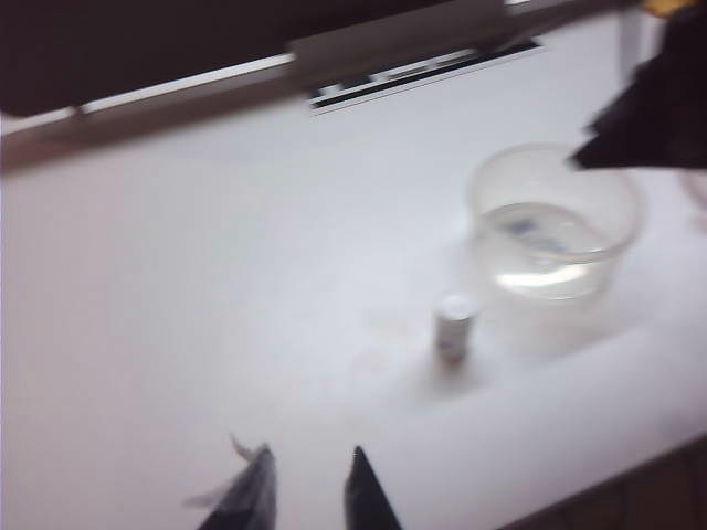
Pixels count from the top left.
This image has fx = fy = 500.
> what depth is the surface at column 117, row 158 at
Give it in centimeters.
Approximately 66.6 centimeters
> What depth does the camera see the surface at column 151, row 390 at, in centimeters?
Approximately 44.3 centimeters
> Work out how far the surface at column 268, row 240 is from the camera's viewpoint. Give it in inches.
Approximately 21.8 inches
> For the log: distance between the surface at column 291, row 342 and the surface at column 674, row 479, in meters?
Approximately 0.333 meters
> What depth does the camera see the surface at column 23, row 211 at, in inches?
Approximately 24.0 inches
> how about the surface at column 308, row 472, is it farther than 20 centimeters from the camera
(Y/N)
Y
